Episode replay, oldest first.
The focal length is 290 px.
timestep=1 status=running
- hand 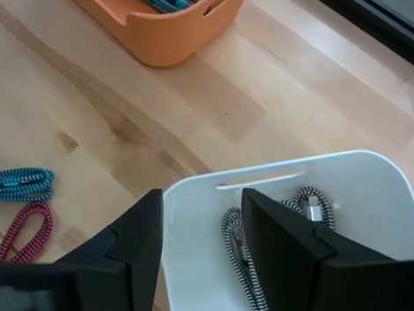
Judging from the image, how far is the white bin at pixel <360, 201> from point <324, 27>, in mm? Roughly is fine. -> around 190 mm
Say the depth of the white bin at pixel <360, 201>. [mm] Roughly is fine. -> around 191 mm
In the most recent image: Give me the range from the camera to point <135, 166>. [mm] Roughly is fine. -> around 226 mm
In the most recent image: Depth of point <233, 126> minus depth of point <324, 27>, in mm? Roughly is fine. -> around -48 mm
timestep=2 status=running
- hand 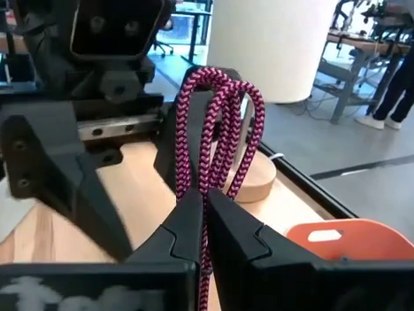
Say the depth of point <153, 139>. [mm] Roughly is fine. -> around 193 mm
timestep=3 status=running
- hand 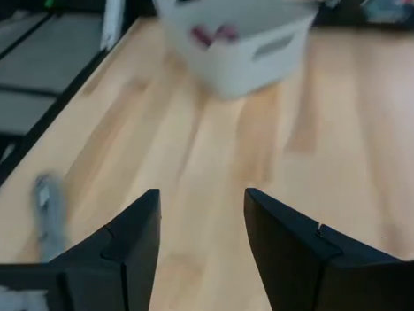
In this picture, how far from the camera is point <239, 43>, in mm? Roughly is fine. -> around 310 mm
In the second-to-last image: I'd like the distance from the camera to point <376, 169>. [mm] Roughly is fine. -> around 2556 mm
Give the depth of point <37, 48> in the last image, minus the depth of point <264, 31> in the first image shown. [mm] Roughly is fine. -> 188 mm
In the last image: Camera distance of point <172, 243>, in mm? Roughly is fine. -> around 248 mm
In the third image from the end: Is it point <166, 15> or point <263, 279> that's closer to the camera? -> point <263, 279>
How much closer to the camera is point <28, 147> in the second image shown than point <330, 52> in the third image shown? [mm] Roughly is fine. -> 318 mm
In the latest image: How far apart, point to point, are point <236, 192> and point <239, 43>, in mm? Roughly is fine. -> around 157 mm
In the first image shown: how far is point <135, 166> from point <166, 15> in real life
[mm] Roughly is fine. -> around 112 mm
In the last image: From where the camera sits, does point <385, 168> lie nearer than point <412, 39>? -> yes
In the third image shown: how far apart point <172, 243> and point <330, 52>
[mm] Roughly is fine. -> around 366 mm
